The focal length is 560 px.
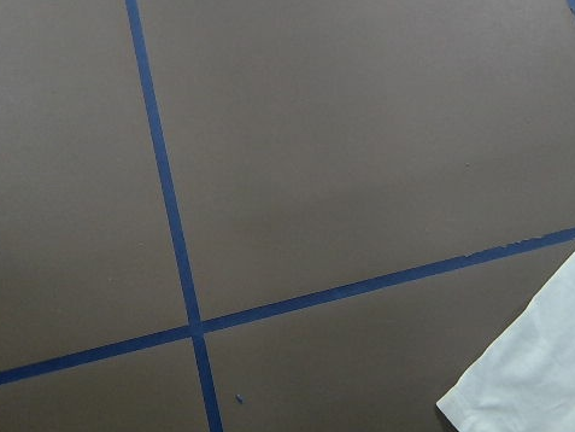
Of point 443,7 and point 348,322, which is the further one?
point 443,7

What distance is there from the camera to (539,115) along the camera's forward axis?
1.602ft

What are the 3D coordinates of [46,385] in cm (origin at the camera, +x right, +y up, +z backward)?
(-19.1, -13.4, -45.9)

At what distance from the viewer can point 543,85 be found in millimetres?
493

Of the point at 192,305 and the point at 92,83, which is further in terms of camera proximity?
the point at 92,83

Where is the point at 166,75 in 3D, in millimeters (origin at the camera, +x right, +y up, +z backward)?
(-107, 125, -501)

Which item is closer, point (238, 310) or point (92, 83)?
point (238, 310)

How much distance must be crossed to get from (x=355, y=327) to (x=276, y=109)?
0.654 ft

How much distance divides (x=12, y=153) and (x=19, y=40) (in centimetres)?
10.6

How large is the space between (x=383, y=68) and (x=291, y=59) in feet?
0.276

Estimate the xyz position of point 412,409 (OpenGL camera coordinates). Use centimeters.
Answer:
(10.0, -15.4, -45.0)

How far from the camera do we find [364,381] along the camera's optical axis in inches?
17.88

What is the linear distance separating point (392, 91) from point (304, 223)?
0.144m

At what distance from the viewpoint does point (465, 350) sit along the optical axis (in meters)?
0.457

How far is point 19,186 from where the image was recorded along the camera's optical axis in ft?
1.596

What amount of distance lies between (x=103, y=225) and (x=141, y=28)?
182 millimetres

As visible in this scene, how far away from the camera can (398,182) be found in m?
0.481

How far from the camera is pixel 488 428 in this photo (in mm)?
444

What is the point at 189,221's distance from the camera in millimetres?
479

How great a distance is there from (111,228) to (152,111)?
0.108 meters

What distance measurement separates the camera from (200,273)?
1.546 ft
